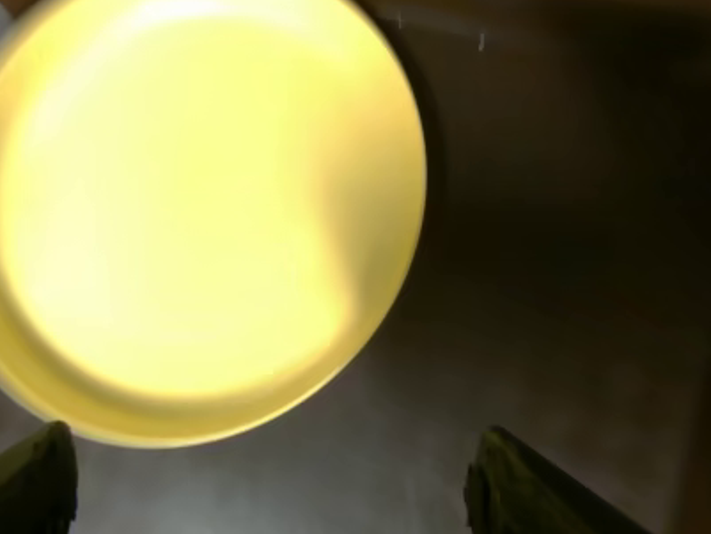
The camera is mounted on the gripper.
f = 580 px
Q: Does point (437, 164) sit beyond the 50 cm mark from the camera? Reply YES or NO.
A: NO
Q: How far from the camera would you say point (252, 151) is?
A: Roughly 22.1 cm from the viewpoint.
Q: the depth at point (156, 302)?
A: Approximately 21.3 cm.
